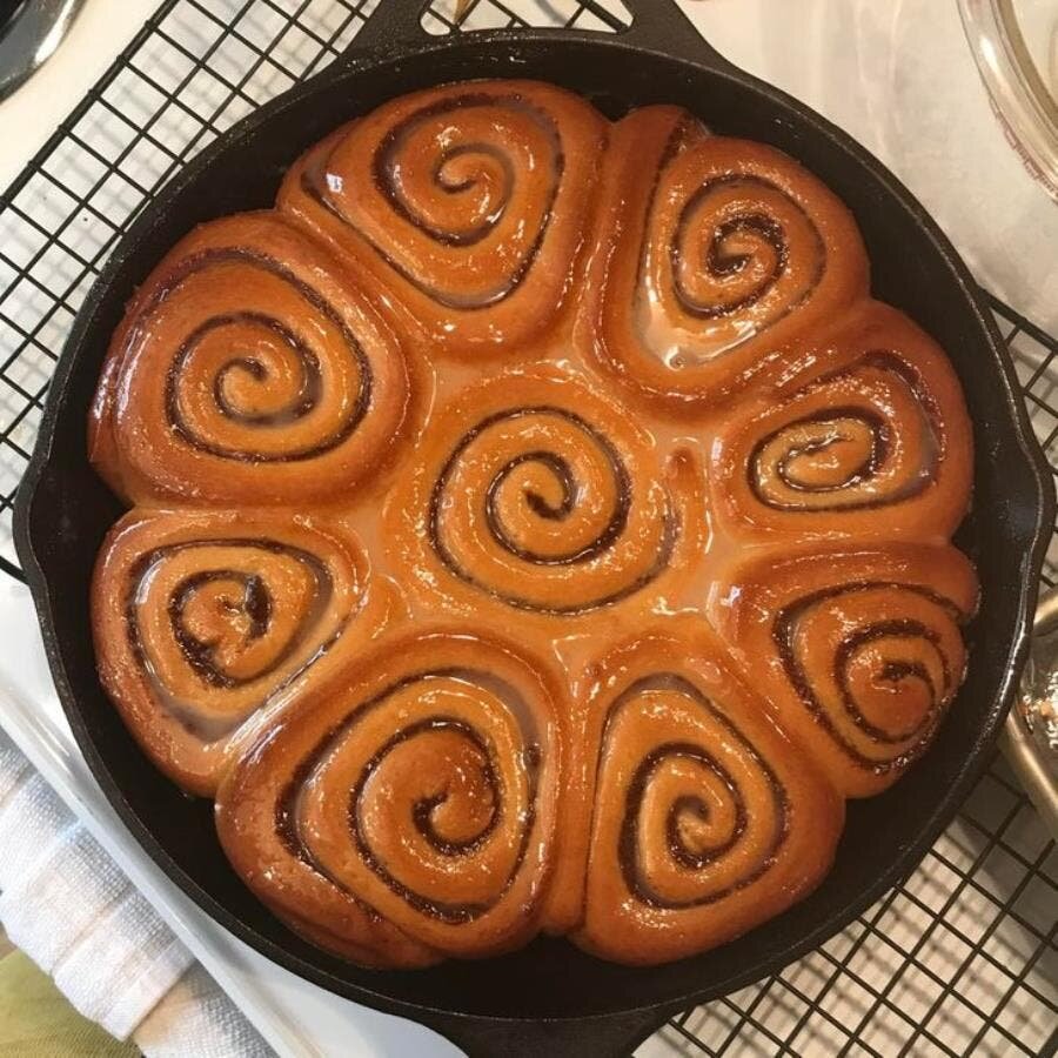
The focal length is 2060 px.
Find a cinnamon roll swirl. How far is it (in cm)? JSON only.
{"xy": [407, 802], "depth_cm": 59.3}
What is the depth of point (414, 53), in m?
0.613
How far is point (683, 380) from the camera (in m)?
0.605
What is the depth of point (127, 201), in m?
0.719
